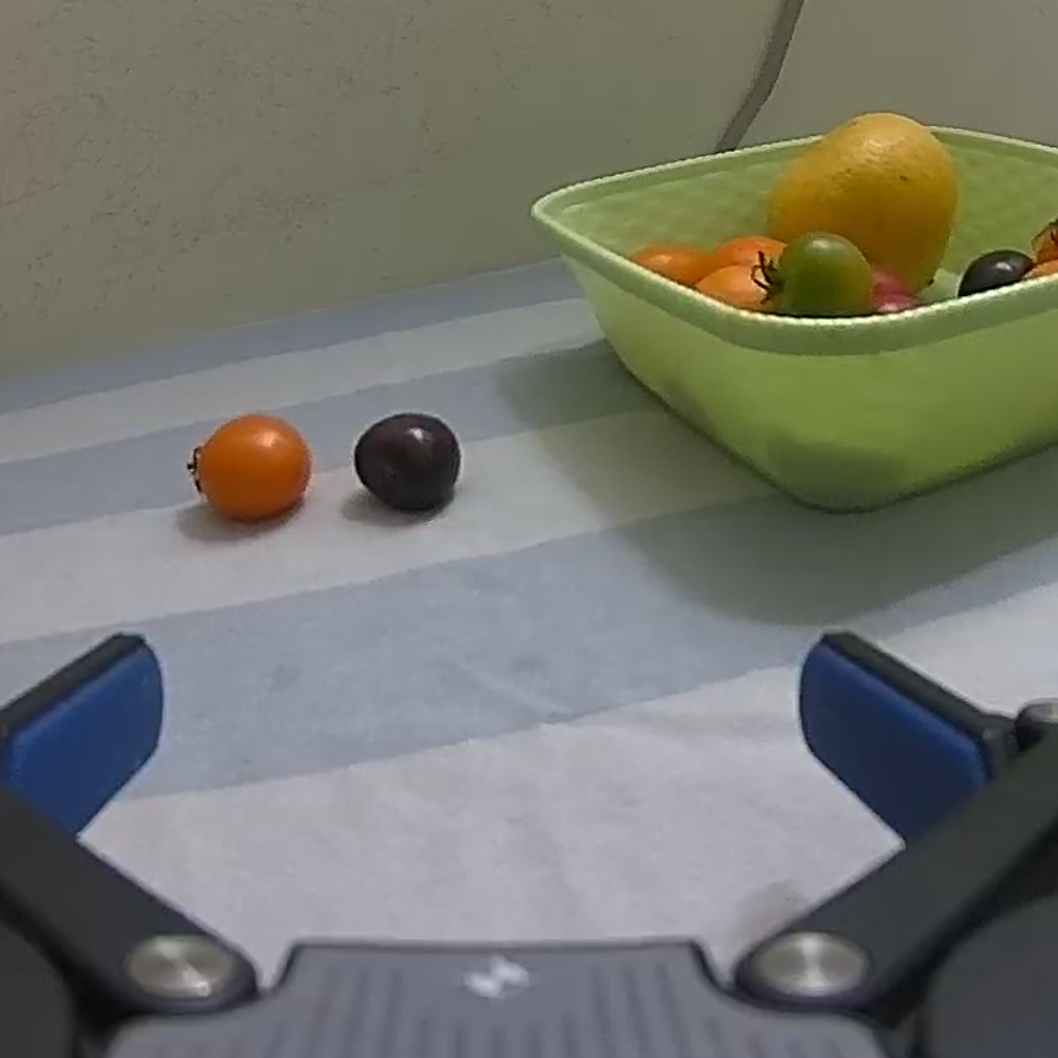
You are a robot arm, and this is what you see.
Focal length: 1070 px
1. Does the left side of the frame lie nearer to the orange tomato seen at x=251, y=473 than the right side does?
yes
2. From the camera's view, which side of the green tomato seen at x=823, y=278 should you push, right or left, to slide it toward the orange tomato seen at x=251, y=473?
right
